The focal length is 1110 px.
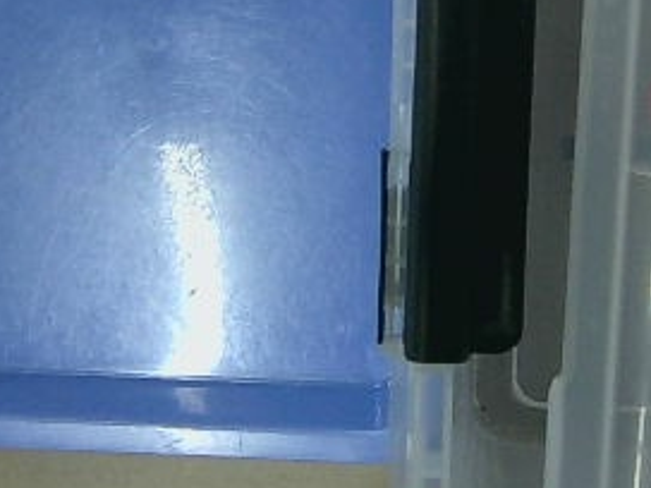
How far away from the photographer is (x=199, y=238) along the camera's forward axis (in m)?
0.472

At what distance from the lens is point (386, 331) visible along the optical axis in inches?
12.04

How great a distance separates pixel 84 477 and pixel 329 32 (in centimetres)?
21.8

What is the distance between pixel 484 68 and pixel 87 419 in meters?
0.257

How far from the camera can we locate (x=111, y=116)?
0.466 metres

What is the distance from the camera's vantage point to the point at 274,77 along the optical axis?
457 mm

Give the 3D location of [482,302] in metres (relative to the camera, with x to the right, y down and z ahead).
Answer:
(0.042, 0.015, 0.294)

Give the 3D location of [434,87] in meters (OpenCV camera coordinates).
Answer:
(0.028, -0.040, 0.283)

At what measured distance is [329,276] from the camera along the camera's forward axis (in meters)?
0.469

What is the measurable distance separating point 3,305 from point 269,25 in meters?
0.164

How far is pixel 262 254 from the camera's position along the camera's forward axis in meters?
0.470

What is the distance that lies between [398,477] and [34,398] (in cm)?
21.9

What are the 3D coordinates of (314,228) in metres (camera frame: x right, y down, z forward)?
(-0.004, -0.007, 0.466)

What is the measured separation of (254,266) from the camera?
472 millimetres

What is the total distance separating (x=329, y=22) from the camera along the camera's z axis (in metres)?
0.450

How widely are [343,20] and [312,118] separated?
0.140ft

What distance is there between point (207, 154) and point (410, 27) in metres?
0.194

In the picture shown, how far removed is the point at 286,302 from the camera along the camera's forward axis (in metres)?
0.473
